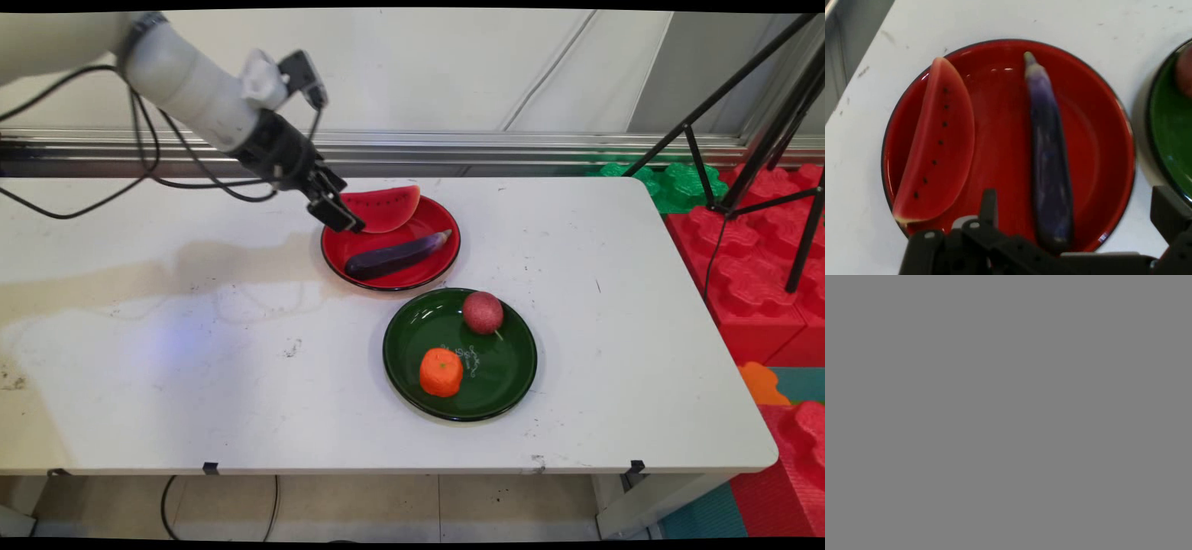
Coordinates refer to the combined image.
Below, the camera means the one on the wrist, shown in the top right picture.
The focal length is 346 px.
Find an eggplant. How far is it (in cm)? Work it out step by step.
Pixel: (1049, 155)
Endpoints: (1041, 66), (1057, 253)
Apparent size = sqrt((1057 - 1041)**2 + (253 - 66)**2) = 188 px
True size ~ 18.4 cm
Depth = focal length * true size / apparent size = 346 * 18.4 / 188 = 33.9 cm
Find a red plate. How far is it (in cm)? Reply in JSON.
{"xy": [1095, 120], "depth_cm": 35.9}
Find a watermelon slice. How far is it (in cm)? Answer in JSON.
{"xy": [936, 149], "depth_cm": 30.7}
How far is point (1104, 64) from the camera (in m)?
0.394
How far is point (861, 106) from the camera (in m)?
0.398
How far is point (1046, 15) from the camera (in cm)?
42.0
